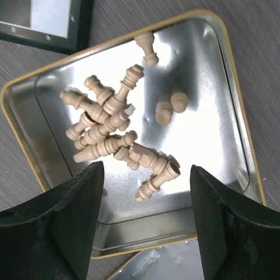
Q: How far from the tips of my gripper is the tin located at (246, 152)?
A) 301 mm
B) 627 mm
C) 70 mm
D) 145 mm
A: D)
